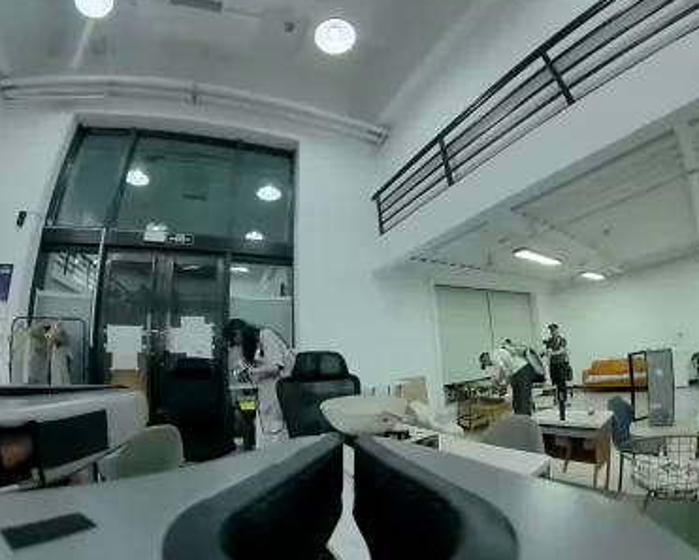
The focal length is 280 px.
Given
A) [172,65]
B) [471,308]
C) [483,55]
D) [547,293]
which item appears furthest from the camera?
[547,293]

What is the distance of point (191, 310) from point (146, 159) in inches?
93.92

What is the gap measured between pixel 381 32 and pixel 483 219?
3017 mm

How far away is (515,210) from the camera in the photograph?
112.88 inches

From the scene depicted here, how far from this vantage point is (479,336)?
489.7cm

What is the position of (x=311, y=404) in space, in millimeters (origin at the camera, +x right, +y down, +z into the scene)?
(-211, 690, 1487)

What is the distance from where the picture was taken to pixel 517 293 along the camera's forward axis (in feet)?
18.688

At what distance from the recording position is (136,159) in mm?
3457

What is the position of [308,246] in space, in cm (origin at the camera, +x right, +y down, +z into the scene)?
(-56.9, -46.7, 387.2)

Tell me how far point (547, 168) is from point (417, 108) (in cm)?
253.9

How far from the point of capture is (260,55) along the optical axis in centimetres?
353.3

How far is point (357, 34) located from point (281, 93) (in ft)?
4.785

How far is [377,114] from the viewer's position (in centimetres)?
426.2

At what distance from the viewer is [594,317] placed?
4944 mm

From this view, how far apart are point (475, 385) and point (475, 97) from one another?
422.0 centimetres

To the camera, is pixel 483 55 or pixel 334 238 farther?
pixel 334 238

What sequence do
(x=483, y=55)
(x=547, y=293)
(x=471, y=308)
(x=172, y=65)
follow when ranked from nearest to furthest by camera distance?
(x=483, y=55), (x=172, y=65), (x=471, y=308), (x=547, y=293)

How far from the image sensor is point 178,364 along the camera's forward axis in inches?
85.27

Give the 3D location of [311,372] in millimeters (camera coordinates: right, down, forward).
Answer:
(-220, 535, 1590)

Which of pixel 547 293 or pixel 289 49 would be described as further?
pixel 547 293

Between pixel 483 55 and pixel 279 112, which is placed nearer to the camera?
pixel 483 55

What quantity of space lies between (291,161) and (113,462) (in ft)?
14.819

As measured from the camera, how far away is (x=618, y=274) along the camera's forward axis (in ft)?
14.849
